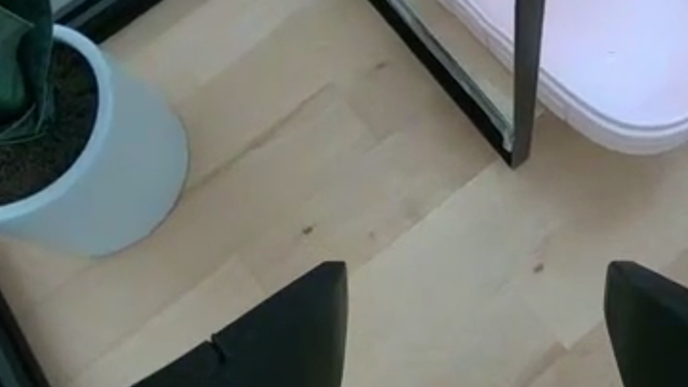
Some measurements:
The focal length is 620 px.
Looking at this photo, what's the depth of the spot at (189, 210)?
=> 0.346 meters.
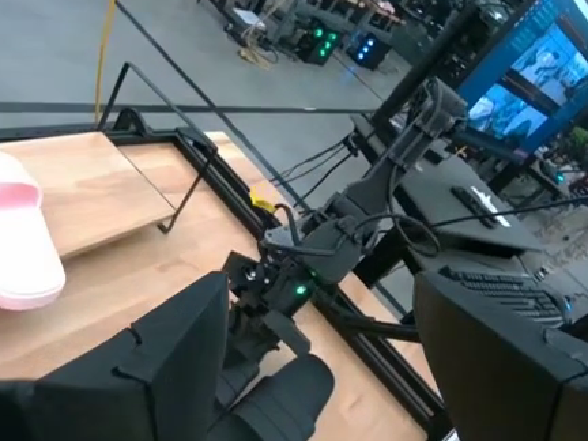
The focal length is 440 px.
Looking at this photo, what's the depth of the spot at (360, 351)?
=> 0.781 meters.
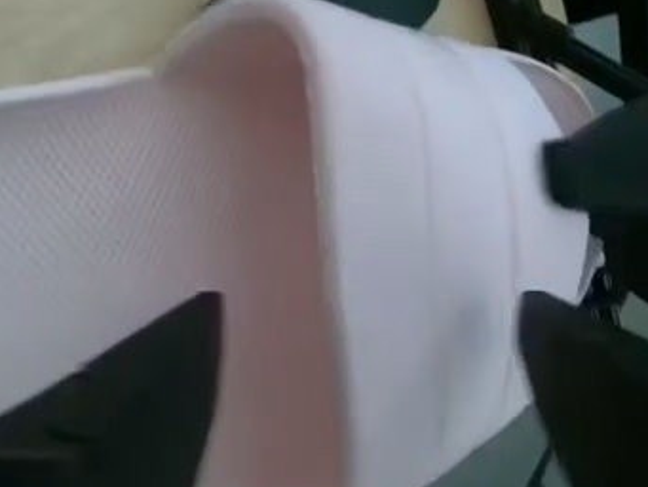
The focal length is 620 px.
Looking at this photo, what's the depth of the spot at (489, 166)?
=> 0.121 meters.
